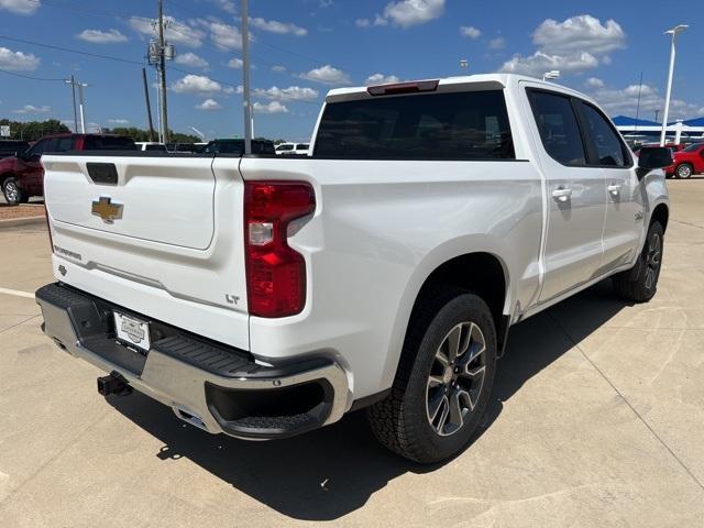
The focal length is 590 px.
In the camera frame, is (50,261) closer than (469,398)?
No

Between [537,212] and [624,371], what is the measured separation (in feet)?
5.17

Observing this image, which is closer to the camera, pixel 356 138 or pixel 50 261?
pixel 356 138

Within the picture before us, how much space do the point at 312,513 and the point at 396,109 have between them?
2.57m

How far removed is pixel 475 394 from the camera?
10.1 feet

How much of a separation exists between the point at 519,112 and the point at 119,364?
2.56m

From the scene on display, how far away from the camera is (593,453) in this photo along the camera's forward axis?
302 centimetres

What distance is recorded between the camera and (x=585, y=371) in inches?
162

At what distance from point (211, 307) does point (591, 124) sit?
3350 millimetres

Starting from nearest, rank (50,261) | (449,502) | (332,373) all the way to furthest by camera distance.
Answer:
(332,373), (449,502), (50,261)

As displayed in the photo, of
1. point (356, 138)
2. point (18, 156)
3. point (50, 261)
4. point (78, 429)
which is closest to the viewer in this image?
point (78, 429)

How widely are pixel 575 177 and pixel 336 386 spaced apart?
2.37 metres

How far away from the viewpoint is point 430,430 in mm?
2732

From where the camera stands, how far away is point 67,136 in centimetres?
1414

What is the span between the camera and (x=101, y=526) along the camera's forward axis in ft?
8.10

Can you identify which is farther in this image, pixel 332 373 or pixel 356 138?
pixel 356 138

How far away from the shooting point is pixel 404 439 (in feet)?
8.68

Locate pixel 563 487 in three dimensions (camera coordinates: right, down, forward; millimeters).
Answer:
(981, 1037, 2723)

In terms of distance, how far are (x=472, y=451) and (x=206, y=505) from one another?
1351 millimetres

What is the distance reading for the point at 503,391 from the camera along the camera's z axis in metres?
3.79

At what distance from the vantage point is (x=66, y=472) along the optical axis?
2857 millimetres

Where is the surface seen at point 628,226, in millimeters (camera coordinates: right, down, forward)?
(2242, -307, 4762)

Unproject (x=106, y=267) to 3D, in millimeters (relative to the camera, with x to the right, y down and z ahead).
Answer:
(-1165, 18, 2785)
